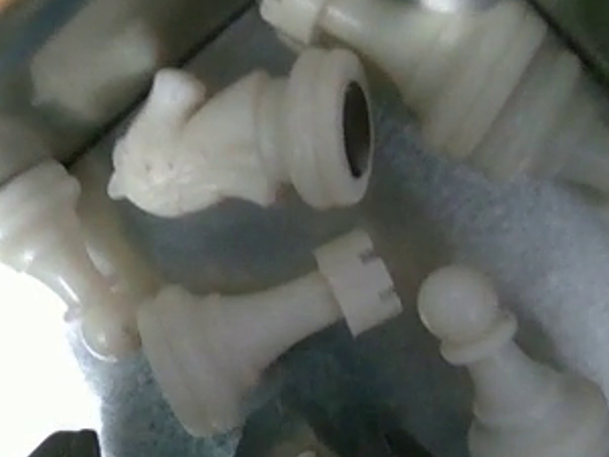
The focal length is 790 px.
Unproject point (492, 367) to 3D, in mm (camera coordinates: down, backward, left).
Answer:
(15, -88, -20)

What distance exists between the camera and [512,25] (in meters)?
0.08

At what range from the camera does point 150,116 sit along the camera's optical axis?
93 millimetres

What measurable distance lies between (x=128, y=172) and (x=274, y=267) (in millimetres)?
22

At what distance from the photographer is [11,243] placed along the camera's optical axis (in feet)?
0.29

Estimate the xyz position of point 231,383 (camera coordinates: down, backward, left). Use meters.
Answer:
(0.018, -0.095, 0.009)

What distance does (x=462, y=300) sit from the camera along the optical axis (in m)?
0.09

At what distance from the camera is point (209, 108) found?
0.300 ft

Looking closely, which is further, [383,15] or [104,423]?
[104,423]

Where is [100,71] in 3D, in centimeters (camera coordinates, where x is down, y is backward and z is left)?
(-1.6, -8.0, 2.1)

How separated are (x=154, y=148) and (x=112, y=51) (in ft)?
0.06

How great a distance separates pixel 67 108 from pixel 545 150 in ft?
0.16

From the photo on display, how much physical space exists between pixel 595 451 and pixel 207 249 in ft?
0.16

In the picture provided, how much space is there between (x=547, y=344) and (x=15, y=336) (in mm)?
68

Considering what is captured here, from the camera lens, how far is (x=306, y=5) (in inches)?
3.32

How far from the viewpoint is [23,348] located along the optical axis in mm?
104

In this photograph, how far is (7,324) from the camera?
0.342ft

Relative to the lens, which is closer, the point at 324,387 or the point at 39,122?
the point at 39,122

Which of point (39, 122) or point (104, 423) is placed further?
point (104, 423)

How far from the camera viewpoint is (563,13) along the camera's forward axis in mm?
89
